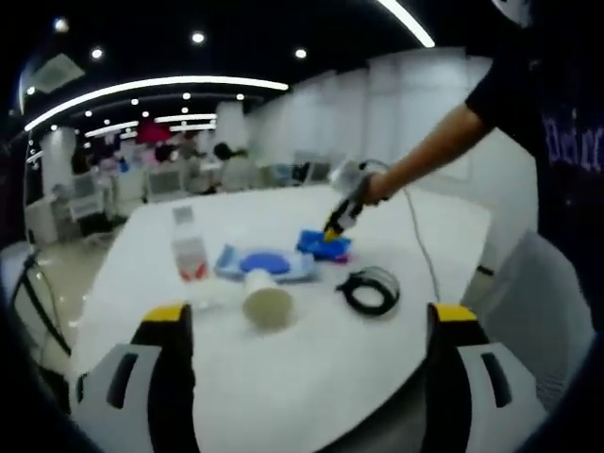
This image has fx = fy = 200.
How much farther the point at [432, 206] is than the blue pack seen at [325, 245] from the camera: 67.5 centimeters.
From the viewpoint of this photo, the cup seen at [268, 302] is 26.9 centimeters away.
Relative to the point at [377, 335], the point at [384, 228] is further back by 45.2 centimeters.
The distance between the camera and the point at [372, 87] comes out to 245.7 centimeters.
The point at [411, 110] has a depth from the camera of 206.2 centimeters.
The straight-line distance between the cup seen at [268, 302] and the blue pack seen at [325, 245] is 26.1 centimeters.
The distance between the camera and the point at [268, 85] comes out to 378.4 centimeters.
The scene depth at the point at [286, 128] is 445.1 centimeters.
